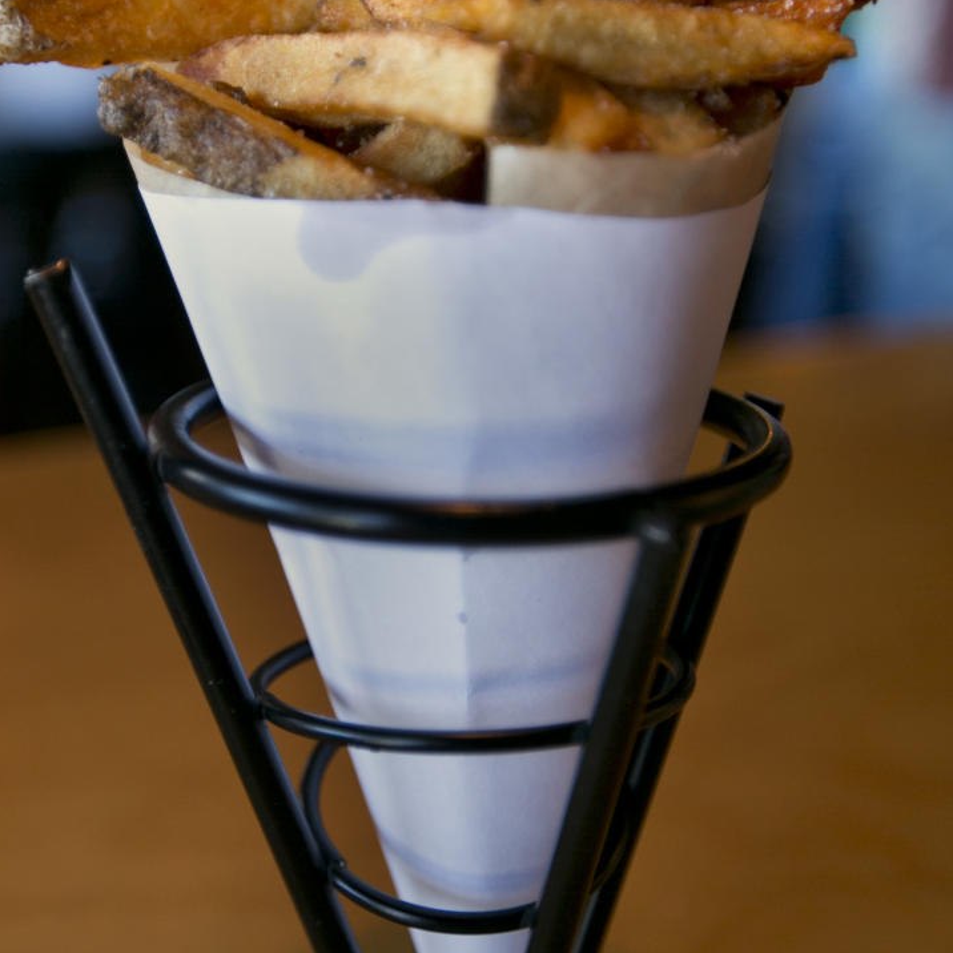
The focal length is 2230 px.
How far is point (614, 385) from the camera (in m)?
0.359
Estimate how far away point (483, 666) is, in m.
0.385
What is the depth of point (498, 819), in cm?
40.5
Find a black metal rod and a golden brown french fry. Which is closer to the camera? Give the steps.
Black metal rod: at (225, 686), depth ≈ 38.1 cm
Golden brown french fry: at (643, 37), depth ≈ 33.6 cm
Depths: 33.6 < 38.1
Closer: golden brown french fry
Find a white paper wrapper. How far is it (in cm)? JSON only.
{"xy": [467, 421], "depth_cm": 35.5}
